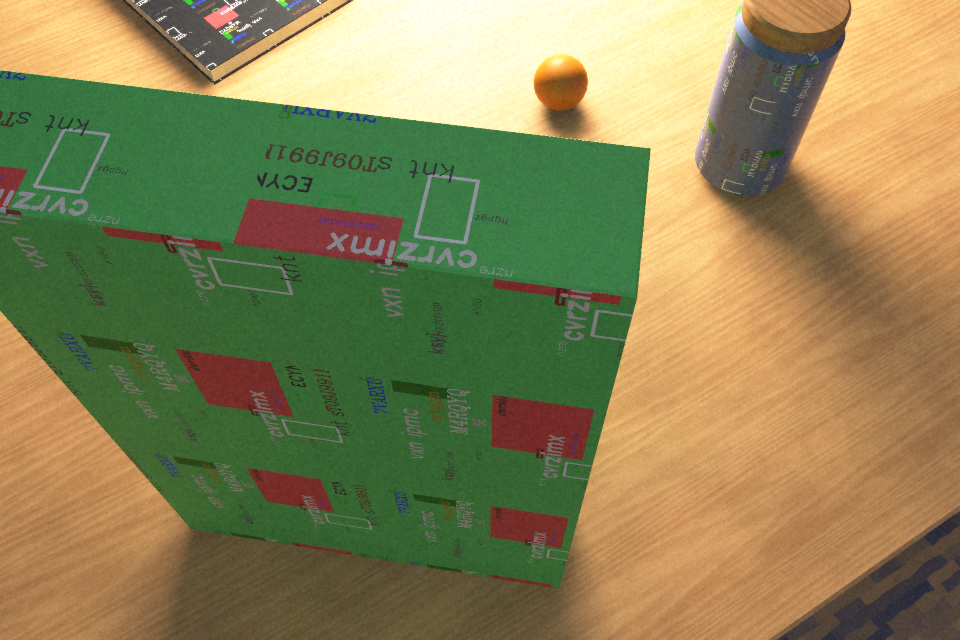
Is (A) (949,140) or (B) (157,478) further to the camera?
(A) (949,140)

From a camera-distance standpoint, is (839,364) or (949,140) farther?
(949,140)

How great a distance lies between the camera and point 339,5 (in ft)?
2.435

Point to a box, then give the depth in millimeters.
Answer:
(327, 312), 281 millimeters

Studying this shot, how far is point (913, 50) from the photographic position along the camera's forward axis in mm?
715

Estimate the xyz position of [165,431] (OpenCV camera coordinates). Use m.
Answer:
(-0.134, 0.048, 0.394)

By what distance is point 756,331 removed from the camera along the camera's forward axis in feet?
1.931

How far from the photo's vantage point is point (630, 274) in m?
0.250

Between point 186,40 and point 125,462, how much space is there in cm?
33.6

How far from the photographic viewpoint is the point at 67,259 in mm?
279

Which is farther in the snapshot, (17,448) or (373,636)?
(17,448)

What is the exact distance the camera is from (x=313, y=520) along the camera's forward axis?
0.471 m

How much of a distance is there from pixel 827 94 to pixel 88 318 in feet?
1.875

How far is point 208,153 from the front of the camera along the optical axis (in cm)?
27.2

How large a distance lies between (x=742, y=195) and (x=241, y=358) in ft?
1.389

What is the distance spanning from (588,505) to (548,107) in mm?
299

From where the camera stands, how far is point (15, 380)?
57.3cm

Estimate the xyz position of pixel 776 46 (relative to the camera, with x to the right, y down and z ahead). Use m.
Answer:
(0.169, -0.156, 0.528)

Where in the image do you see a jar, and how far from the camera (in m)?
(768, 90), 0.552 m
